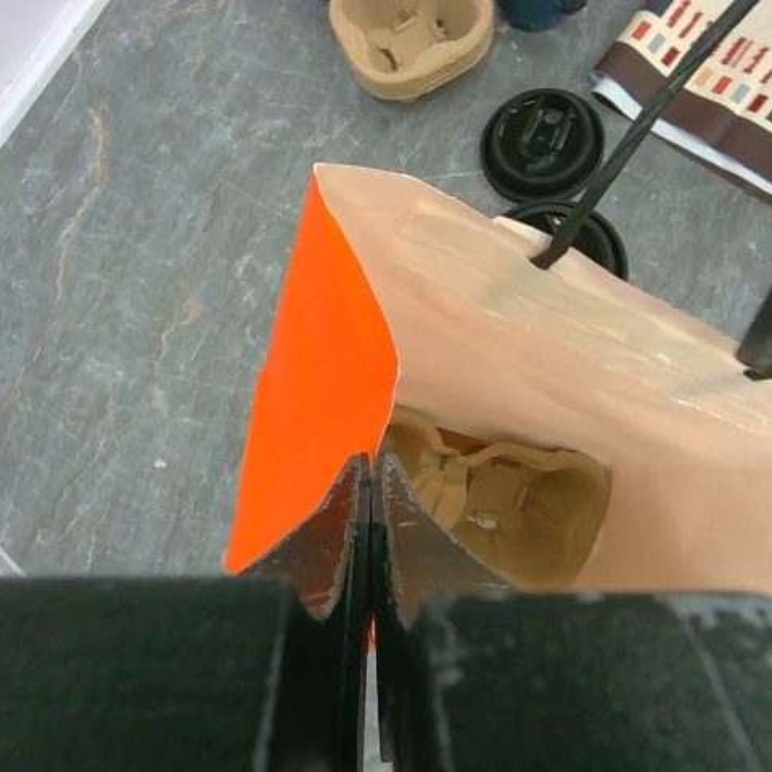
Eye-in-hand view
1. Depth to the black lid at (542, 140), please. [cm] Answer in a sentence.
The camera's distance to the black lid at (542, 140) comes out to 45.2 cm.
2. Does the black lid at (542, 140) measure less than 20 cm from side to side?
yes
